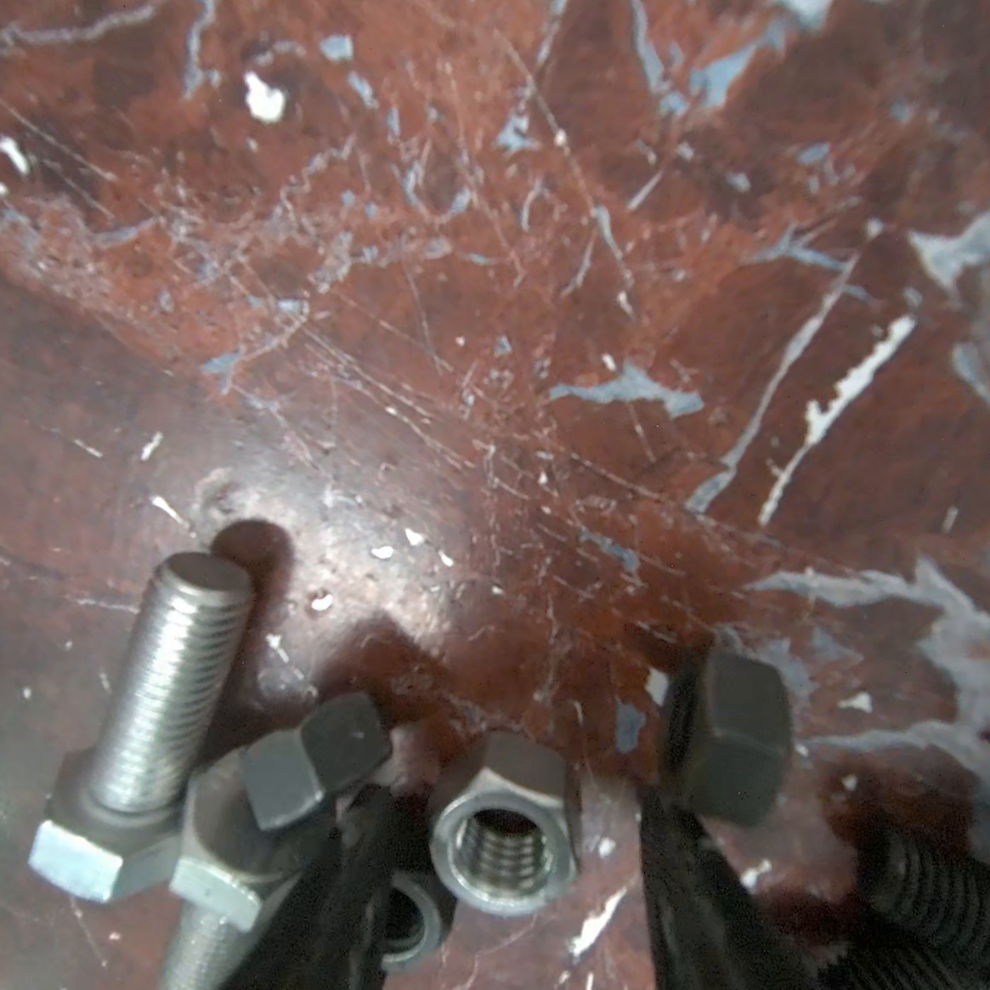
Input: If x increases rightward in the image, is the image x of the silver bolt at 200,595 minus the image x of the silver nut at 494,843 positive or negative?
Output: negative
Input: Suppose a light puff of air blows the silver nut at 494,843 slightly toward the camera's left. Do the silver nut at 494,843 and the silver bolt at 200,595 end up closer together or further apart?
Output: closer together
